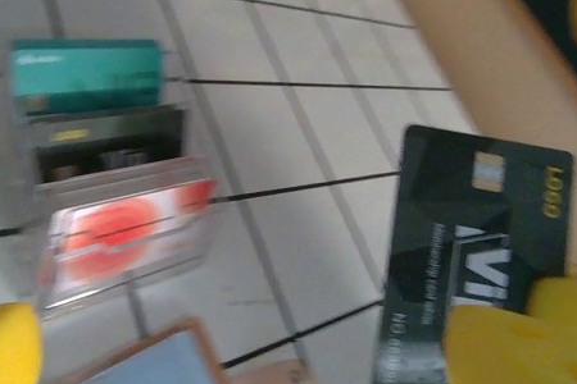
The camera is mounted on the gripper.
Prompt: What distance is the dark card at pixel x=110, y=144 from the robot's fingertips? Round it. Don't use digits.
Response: nineteen centimetres

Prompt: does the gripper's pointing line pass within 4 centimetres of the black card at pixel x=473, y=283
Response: nope

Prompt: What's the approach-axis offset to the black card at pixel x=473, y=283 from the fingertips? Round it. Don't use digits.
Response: four centimetres

